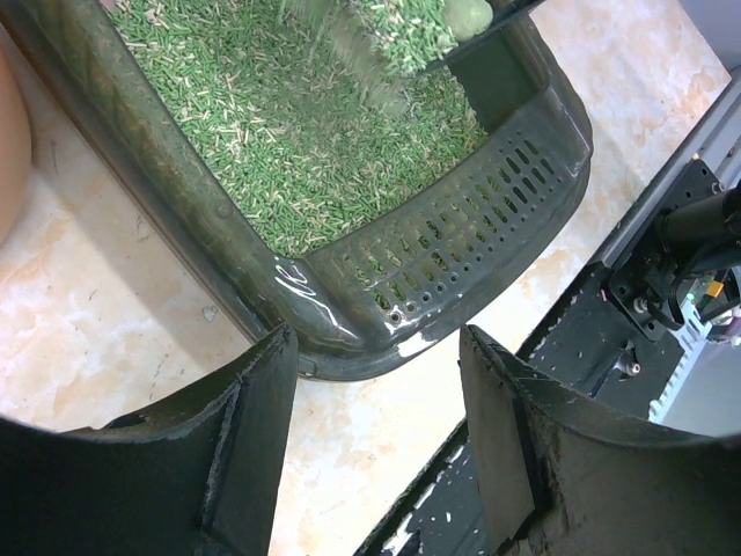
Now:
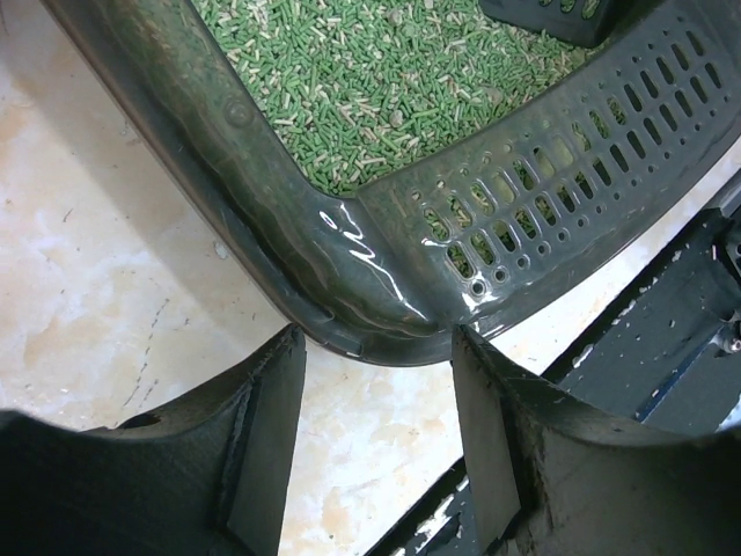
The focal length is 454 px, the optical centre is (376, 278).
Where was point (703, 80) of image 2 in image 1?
[540, 170]
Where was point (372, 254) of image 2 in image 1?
[313, 293]
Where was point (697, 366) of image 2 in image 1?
[607, 388]
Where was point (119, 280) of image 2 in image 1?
[130, 342]
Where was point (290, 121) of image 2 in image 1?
[257, 215]
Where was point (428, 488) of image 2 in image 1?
[390, 507]
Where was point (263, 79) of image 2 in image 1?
[237, 189]
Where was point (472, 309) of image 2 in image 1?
[393, 333]
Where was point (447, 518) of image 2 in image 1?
[408, 535]
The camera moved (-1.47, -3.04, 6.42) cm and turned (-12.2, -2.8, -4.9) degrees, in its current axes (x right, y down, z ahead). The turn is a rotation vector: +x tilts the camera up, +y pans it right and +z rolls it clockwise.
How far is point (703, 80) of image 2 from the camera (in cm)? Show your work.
Same point in image 1: (540, 170)
Lens distortion: small
With the camera's turn undone = (540, 170) rotated by (12.2, 2.8, 4.9) degrees = (593, 75)
Disparity in x = 593 - 703 = -110 px
Pixels from centre = 593 - 376 = 217 px
Depth = (focal length * move right - pixels from centre * move ahead) / disparity = (454 * (-1.47) - 217 * 6.42) / (-110) = (-667.38 - 1393.14) / (-110) = -2060.52 / (-110) = 18.7 cm
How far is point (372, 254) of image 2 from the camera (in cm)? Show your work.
Same point in image 1: (313, 293)
Lens distortion: small
With the camera's turn undone = (313, 293) rotated by (12.2, 2.8, 4.9) degrees = (338, 191)
Disparity in y = 191 - 254 = -63 px
Pixels from centre = 191 - 278 = -87 px
Depth = (focal length * move down - pixels from centre * move ahead) / disparity = (454 * (-3.04) - (-87) * 6.42) / (-63) = (-1380.16 - (-558.54)) / (-63) = -821.62 / (-63) = 13.0 cm
